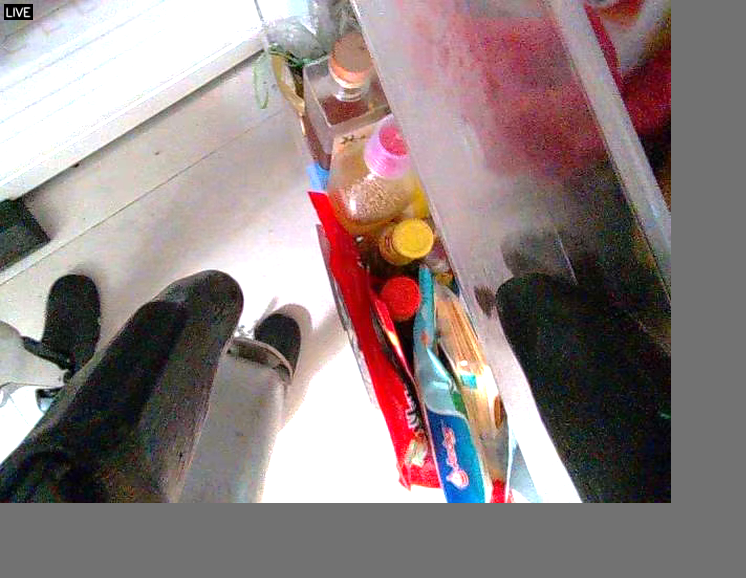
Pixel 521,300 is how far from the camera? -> 8.9cm
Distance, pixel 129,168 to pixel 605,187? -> 62.8cm
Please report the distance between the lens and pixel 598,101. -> 7.1cm
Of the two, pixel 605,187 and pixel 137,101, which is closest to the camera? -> pixel 605,187
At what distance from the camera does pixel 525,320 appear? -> 8.6cm
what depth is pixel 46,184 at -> 58.1cm
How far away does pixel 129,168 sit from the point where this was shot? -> 59.5cm
